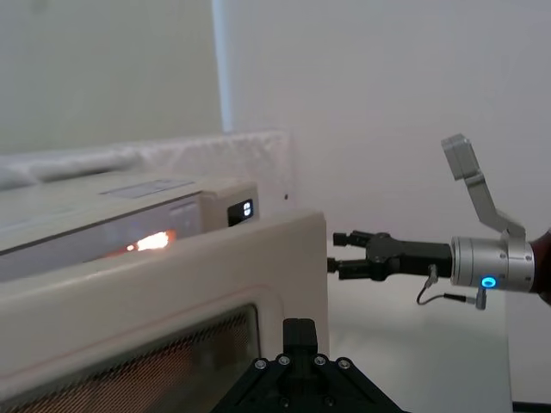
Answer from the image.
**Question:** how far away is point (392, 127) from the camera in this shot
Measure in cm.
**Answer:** About 96.5 cm.

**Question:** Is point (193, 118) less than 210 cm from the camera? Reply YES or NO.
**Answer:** YES

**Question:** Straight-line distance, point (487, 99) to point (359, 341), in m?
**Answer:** I get 0.713 m.

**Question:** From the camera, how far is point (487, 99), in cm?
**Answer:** Around 85.5 cm.

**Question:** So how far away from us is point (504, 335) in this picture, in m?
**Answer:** That's 0.515 m.

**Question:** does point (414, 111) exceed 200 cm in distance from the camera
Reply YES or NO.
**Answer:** NO

